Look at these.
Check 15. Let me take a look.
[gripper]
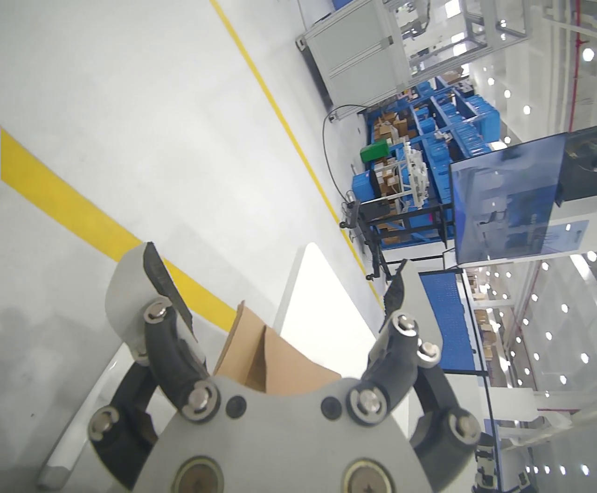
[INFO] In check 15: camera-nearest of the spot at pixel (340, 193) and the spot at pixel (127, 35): the spot at pixel (127, 35)
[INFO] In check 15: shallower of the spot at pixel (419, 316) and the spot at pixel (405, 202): the spot at pixel (419, 316)
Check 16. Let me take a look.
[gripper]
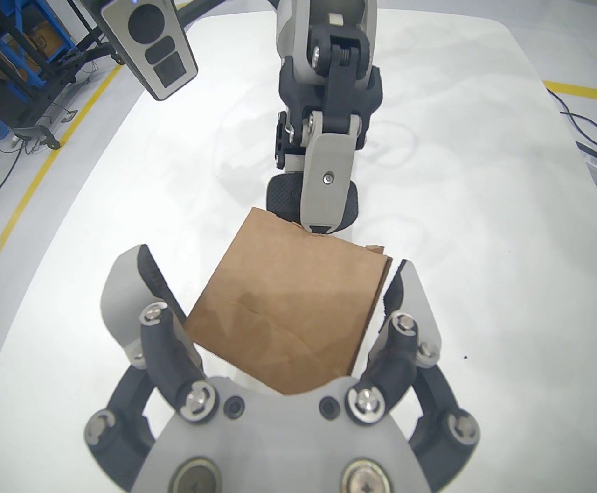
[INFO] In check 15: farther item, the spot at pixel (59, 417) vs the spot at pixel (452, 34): the spot at pixel (452, 34)
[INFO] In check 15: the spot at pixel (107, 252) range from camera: 63.5 centimetres
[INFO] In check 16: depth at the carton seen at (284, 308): 10.4 centimetres
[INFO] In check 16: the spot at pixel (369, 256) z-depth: 11.3 centimetres
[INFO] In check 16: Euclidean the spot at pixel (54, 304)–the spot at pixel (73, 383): 8.6 centimetres
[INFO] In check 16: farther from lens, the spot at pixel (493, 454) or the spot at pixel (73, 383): the spot at pixel (73, 383)
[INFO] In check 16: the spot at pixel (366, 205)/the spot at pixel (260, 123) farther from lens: the spot at pixel (260, 123)
